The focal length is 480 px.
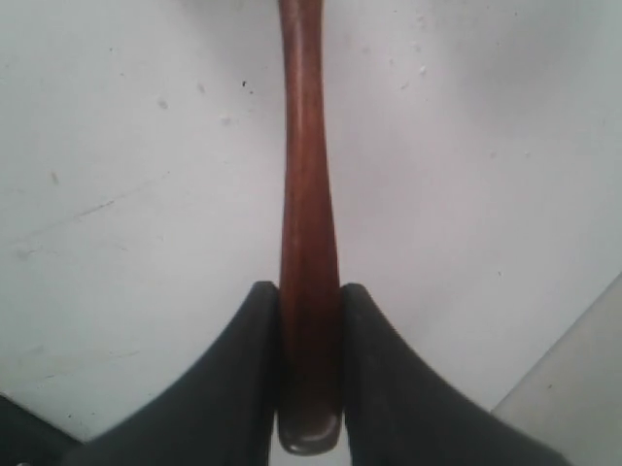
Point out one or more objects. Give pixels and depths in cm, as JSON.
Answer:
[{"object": "spoon handle", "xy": [307, 195], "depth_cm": 10.7}]

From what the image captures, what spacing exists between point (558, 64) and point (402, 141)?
0.151 m

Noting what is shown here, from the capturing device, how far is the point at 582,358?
49.1cm

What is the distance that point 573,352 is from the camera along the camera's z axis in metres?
0.481

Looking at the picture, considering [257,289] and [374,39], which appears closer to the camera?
[257,289]

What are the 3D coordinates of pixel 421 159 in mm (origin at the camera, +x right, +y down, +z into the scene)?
(76, -35, 328)

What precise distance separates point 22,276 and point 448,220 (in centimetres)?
27.0

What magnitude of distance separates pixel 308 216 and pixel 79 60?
171 mm

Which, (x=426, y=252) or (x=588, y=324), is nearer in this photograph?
(x=426, y=252)

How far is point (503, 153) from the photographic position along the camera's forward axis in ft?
1.193

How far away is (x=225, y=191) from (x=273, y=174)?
3.0 centimetres

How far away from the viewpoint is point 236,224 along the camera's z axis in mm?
276

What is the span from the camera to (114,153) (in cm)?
23.7

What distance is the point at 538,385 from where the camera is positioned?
466 mm

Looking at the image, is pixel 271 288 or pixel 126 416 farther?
pixel 126 416

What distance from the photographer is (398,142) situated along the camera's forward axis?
1.034ft

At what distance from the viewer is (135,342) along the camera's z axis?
10.49 inches

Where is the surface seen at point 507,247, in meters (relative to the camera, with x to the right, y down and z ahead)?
(0.161, 0.030, 0.392)
